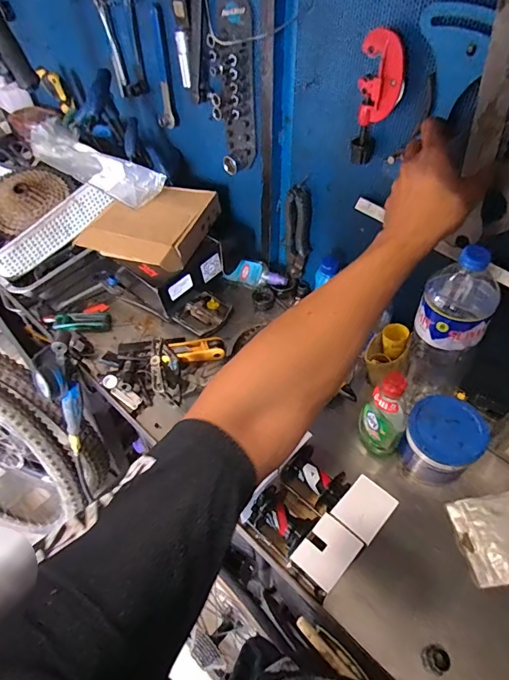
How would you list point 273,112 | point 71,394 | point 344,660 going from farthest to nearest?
point 71,394, point 273,112, point 344,660

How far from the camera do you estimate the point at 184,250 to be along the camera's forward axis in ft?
2.59

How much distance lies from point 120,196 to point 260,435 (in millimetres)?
690

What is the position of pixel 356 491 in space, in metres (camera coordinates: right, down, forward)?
(0.133, 0.197, 0.554)

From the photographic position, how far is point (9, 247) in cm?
78.7

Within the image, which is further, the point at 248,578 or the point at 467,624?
the point at 248,578

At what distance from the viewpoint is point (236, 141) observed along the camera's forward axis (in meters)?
0.76

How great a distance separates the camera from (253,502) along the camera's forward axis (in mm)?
578

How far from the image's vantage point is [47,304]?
87.7cm

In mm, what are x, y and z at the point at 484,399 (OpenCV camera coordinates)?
(376, 97, 699)

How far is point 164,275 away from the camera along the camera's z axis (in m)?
0.75

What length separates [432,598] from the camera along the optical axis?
54.9 centimetres

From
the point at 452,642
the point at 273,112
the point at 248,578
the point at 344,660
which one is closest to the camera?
the point at 452,642

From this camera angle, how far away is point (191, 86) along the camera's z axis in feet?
2.38

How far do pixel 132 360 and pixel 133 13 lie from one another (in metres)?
0.62

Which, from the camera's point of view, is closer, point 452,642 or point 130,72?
point 452,642

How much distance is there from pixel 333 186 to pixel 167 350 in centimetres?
38.7

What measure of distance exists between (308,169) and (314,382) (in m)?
0.48

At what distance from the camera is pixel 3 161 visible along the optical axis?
93.5 cm

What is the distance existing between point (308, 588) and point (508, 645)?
245 mm

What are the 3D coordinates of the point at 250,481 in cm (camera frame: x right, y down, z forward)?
(-0.2, 9.4, 28.4)

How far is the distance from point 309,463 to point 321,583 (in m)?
0.15

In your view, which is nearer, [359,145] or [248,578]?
[359,145]
